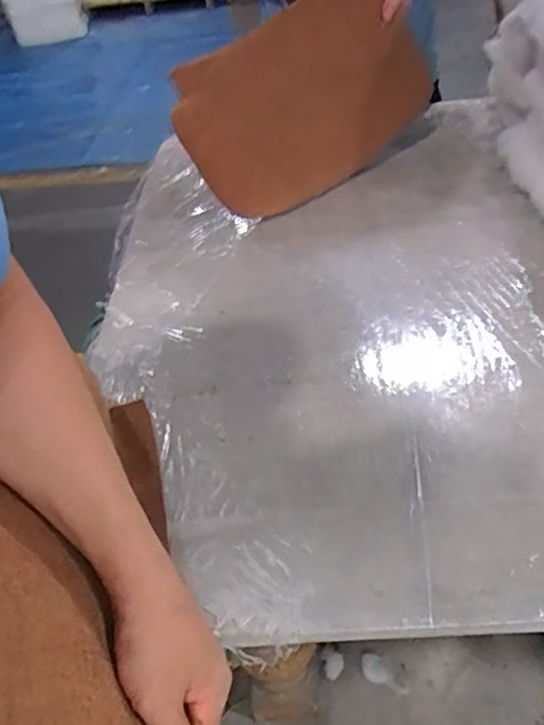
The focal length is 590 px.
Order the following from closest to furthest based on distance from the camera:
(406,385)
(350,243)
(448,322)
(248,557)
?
(248,557) → (406,385) → (448,322) → (350,243)

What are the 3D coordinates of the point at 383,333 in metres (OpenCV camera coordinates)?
(0.135, -0.035, 0.705)

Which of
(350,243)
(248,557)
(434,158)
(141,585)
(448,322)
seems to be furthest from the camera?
(434,158)

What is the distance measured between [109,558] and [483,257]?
626 millimetres

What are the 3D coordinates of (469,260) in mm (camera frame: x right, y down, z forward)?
(268, -139, 790)

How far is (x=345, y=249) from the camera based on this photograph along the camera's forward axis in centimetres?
85.5

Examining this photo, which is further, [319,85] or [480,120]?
[480,120]

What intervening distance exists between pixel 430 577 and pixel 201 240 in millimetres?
619

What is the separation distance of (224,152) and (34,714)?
752 millimetres

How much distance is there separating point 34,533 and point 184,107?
0.636m

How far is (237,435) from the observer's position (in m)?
0.617

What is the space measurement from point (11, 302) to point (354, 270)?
509mm

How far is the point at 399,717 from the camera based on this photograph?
3.586 feet

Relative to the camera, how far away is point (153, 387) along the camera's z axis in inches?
26.54

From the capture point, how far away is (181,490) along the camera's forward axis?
1.895 feet

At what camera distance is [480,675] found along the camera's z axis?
1120mm

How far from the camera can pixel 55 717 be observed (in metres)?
0.320

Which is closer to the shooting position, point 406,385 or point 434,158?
point 406,385

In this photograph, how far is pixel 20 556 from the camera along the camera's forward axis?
38.5 centimetres

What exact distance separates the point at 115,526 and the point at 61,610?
0.060 m

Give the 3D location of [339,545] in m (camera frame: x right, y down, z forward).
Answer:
(0.060, 0.162, 0.514)

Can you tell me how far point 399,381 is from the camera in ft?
2.117

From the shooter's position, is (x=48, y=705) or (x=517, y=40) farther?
(x=517, y=40)
